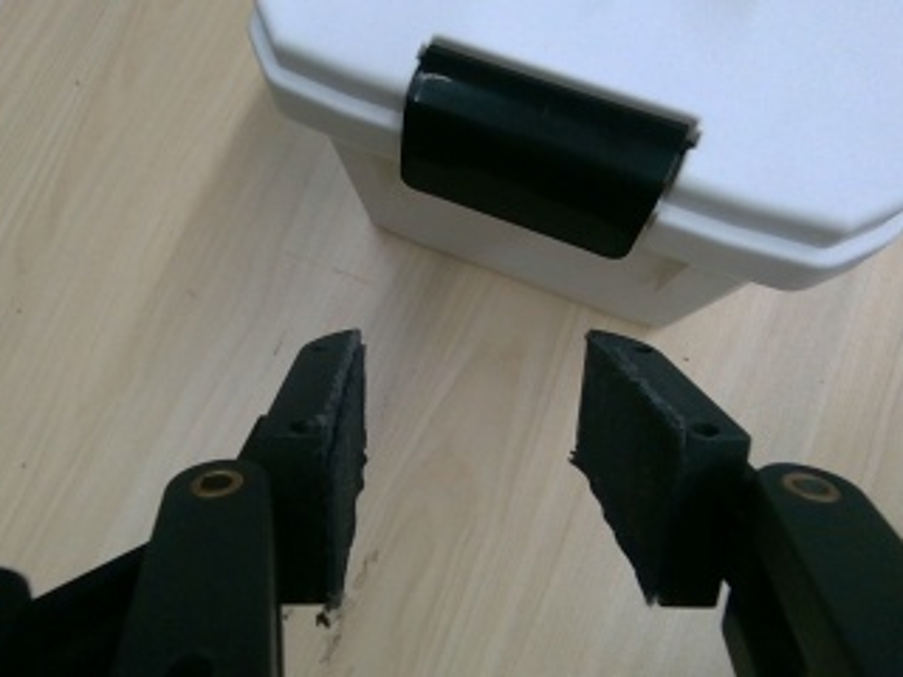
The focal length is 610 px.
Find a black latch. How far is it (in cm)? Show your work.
Location: (554, 159)
Edge pixels: (404, 114), (660, 193)
Size in the image = √((660 - 404)² + (193 - 114)²) = 268 px
Real size ≈ 6.5 cm
Depth = focal length · real size / size in the image = 610 · 6.5 / 268 = 14.8 cm
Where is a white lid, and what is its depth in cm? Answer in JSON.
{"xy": [808, 80], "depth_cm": 14.5}
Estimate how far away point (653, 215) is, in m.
0.151
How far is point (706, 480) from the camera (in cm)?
7.4
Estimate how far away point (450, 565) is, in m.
0.266
